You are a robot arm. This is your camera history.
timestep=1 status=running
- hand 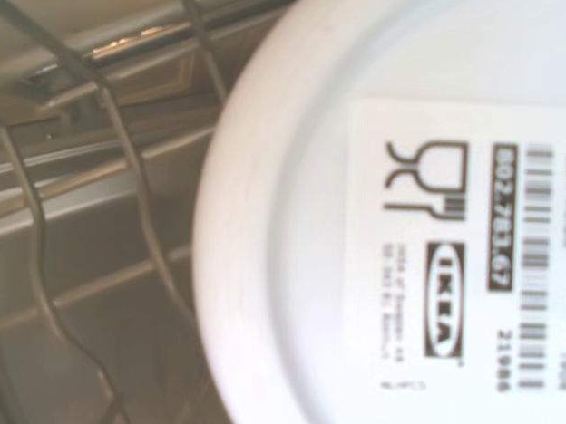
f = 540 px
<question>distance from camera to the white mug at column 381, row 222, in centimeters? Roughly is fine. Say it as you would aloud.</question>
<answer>Seven centimetres</answer>
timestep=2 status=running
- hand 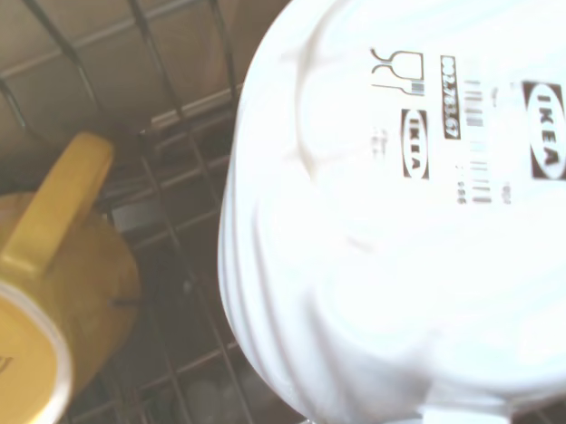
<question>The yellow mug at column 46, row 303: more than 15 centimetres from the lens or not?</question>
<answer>Yep</answer>
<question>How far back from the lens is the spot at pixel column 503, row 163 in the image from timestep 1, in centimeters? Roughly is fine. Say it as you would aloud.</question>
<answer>Seven centimetres</answer>
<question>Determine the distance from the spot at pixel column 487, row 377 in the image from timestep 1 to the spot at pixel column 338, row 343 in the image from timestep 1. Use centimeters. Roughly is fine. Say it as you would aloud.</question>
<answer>Two centimetres</answer>
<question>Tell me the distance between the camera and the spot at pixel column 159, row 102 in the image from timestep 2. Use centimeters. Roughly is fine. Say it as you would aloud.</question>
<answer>Thirty-one centimetres</answer>
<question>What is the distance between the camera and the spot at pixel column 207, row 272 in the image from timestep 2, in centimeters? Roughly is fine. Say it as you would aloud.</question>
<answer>Thirty-four centimetres</answer>
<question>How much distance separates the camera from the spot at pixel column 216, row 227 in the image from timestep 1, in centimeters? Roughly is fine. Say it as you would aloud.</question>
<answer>Seven centimetres</answer>
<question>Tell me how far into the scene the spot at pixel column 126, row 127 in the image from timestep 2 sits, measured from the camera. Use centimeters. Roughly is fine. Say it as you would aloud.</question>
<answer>Thirty-two centimetres</answer>
